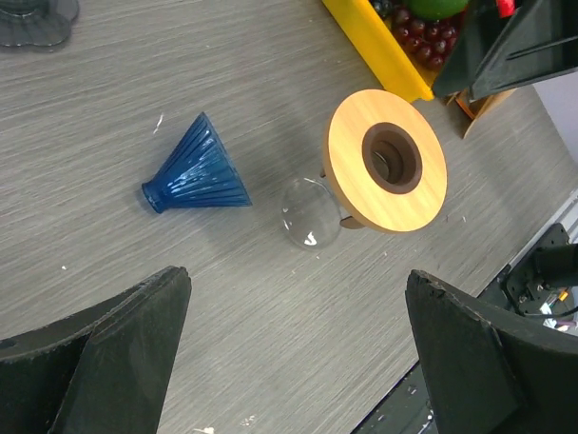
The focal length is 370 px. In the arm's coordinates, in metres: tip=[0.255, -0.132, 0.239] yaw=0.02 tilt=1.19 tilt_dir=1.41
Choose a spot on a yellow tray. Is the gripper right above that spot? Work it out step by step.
Yellow tray: at (400, 75)
Going straight down, the gripper lands at: (196, 310)
Gap right in the picture ≈ 0.225 m
Gap up in the picture ≈ 0.297 m
Picture right, in the arm's axes = (cos(yaw), sin(yaw)) = (cos(0.02), sin(0.02)) = (1.000, 0.020)
Picture up, in the arm's axes = (-sin(yaw), cos(yaw)) = (-0.020, 1.000)
Move = gap right * picture right + gap up * picture up = 0.225 * (1.000, 0.020) + 0.297 * (-0.020, 1.000) = (0.219, 0.301) m
New position = tip + move = (0.255, -0.132) + (0.219, 0.301) = (0.474, 0.169) m
Length of the move = sqrt(0.219^2 + 0.301^2) = 0.372 m
Lined up (within 0.02 m)? 0.372 >= 0.02, so no
